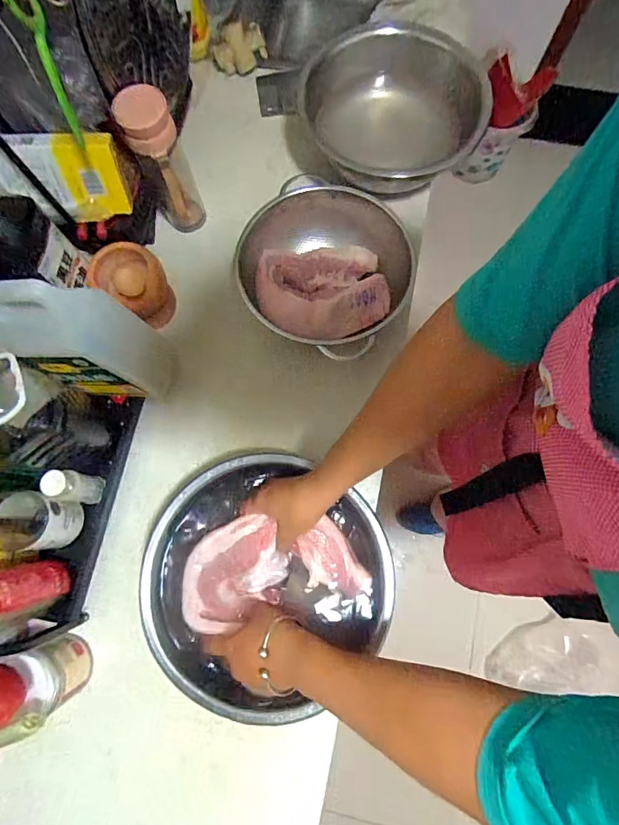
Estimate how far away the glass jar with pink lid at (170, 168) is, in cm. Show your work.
Endpoints: (131, 84), (190, 232)
Real size ~ 22.6 cm
Size in the image = sqrt((190 - 131)**2 + (232 - 84)**2) = 159 px
Focal length ~ 420 px
Depth = focal length * real size / size in the image = 420 * 22.6 / 159 = 59.7 cm
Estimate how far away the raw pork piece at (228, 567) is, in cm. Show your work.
Endpoints: (183, 619), (276, 528)
Real size ~ 15.8 cm
Size in the image = sqrt((276 - 183)**2 + (619 - 528)**2) = 130 px
Depth = focal length * real size / size in the image = 420 * 15.8 / 130 = 51.0 cm
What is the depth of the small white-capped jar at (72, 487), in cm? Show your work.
Endpoints: (39, 481), (103, 491)
Real size ~ 8.2 cm
Size in the image = sqrt((103 - 39)**2 + (491 - 481)**2) = 65 px
Depth = focal length * real size / size in the image = 420 * 8.2 / 65 = 53.0 cm
